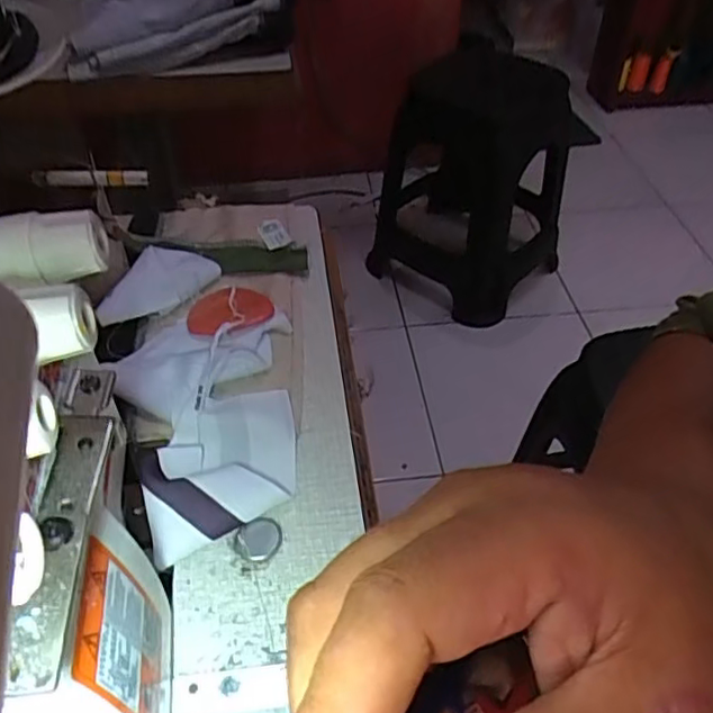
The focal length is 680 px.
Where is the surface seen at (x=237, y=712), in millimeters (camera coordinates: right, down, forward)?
(-47, 141, 272)

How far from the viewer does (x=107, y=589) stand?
0.216 meters

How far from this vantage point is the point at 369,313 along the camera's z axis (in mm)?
1595

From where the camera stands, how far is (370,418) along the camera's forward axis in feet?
4.488

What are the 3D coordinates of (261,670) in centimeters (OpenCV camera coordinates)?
(-3.9, 12.9, 28.1)

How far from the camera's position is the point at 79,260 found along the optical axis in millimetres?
172

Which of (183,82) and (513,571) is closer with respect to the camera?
(513,571)

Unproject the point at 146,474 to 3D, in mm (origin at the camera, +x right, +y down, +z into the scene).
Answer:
(-99, 55, 323)

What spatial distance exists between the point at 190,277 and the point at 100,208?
2.64 inches

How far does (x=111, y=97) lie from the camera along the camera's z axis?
0.727 meters

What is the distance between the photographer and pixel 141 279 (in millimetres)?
426

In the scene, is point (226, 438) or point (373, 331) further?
point (373, 331)

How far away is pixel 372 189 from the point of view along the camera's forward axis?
1961 mm

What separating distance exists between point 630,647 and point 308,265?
0.349m

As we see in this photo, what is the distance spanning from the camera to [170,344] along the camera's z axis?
0.401 meters

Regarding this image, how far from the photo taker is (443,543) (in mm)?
144

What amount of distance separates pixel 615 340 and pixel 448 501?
75.5 cm

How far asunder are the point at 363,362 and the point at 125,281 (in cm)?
105.6

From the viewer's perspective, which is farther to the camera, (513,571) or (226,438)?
(226,438)

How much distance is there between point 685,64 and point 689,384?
7.947ft

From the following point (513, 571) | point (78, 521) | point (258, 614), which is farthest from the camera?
point (258, 614)

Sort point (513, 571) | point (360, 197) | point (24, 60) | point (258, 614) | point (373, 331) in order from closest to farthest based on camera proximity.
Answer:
point (513, 571) → point (258, 614) → point (24, 60) → point (373, 331) → point (360, 197)

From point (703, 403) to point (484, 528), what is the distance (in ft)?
0.607
